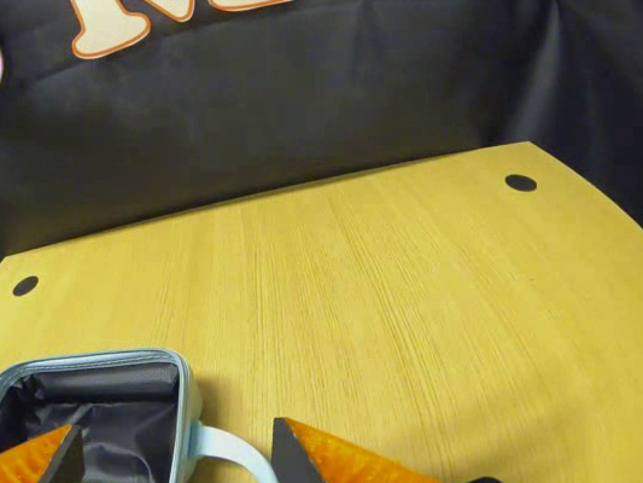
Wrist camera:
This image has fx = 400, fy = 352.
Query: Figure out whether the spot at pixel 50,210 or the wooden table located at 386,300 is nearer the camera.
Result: the wooden table located at 386,300
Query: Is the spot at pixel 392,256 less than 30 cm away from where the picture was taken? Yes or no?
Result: no
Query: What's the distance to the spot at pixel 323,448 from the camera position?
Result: 12.6 cm
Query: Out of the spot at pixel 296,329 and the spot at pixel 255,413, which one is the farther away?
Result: the spot at pixel 296,329
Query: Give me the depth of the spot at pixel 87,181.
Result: 51.8 cm
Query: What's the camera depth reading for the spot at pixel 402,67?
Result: 56.7 cm
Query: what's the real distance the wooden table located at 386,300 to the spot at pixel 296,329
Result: 10.9 cm
